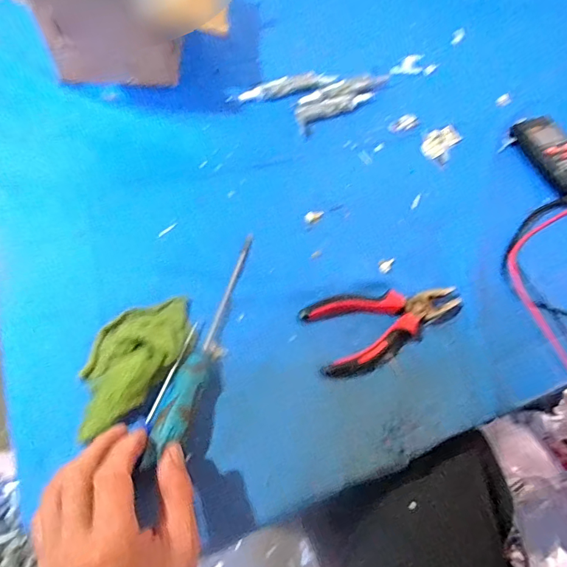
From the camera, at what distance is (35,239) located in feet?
1.47

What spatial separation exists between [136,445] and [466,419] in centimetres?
28.1

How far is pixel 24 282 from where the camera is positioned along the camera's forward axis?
1.379 ft

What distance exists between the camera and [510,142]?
1.807 feet

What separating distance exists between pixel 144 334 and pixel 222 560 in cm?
69.6

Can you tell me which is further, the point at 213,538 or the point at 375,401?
the point at 375,401

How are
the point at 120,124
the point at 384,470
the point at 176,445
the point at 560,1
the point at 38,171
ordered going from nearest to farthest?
the point at 176,445, the point at 384,470, the point at 38,171, the point at 120,124, the point at 560,1

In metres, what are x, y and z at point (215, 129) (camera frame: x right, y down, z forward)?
(-0.086, -0.195, 0.545)

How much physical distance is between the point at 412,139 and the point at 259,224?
241 millimetres

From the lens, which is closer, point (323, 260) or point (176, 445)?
point (176, 445)

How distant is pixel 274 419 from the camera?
1.270 ft

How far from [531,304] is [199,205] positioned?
0.37 m

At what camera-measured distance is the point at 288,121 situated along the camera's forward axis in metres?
0.55

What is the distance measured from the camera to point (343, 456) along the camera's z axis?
37.5cm

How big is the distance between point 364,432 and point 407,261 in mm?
186

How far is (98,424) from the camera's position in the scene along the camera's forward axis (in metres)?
0.36

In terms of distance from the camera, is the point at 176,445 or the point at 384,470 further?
the point at 384,470

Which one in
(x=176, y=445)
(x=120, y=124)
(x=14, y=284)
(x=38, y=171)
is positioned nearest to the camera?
(x=176, y=445)

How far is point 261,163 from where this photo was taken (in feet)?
1.71

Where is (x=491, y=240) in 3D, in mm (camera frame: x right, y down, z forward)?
(235, -49, 486)

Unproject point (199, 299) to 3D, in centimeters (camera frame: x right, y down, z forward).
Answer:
(-8.5, 1.6, 43.6)

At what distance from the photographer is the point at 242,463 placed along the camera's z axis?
36.6 centimetres

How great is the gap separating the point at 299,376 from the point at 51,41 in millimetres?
488
